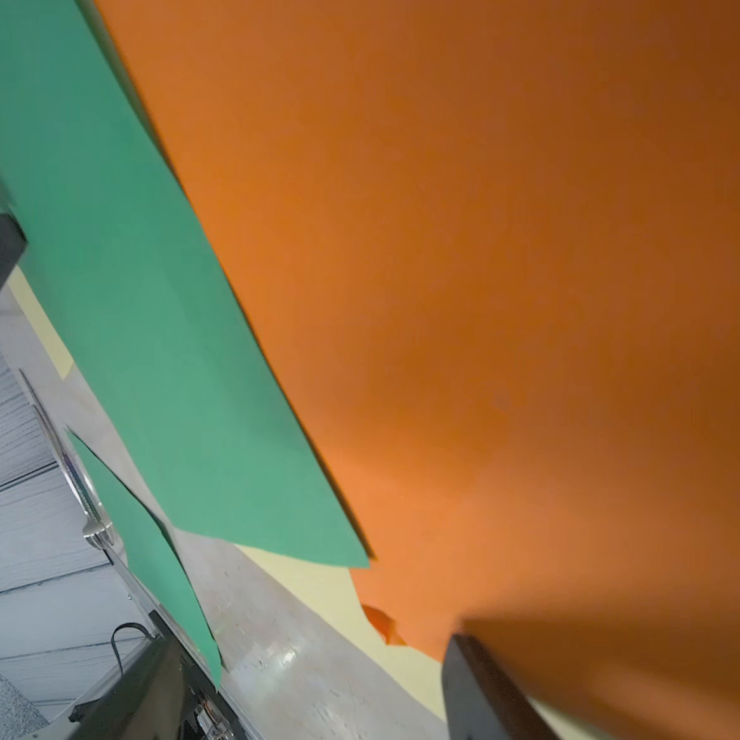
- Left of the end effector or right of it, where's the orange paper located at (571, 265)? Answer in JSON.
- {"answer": "right"}
